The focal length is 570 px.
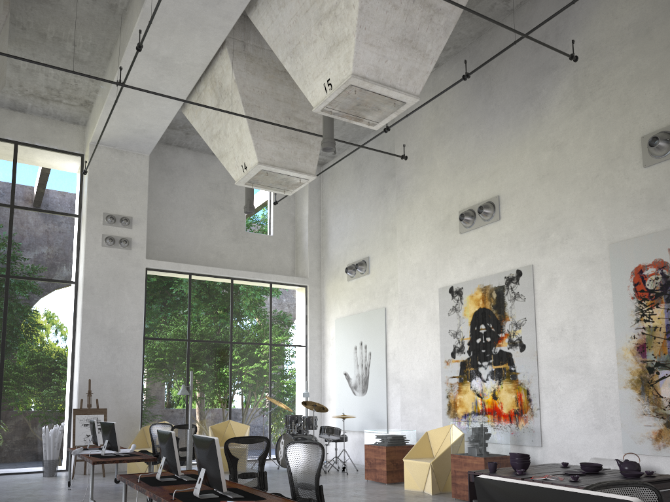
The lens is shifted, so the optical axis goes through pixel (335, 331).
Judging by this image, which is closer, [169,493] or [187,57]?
[169,493]

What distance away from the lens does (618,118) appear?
847 centimetres

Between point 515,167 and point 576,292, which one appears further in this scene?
point 515,167

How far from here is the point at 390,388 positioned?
13.6 metres

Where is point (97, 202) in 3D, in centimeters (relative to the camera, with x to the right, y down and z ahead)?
(-568, -308, 1377)

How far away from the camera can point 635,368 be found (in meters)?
8.01

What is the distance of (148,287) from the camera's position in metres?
33.2

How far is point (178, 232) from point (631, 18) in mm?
11310

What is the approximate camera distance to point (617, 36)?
8563 millimetres

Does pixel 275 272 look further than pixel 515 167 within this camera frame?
Yes

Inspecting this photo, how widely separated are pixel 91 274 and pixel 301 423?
6.05m

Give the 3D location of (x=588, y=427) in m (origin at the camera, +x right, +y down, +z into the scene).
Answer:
(3.80, 1.45, 8.60)

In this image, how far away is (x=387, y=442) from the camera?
86.0 ft

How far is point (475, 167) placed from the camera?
36.0 feet

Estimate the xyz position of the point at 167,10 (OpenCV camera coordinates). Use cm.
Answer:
(-267, -512, 919)

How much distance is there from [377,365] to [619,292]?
6727mm

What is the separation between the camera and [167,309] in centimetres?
3256

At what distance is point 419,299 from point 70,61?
8728 mm

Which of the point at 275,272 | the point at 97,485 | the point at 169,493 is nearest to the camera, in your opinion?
the point at 169,493

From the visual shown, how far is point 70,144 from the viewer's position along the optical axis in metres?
14.3

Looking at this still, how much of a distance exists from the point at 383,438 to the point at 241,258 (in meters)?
13.0

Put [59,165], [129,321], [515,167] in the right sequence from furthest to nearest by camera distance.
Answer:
[59,165] → [129,321] → [515,167]

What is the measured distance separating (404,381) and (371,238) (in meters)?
4.17
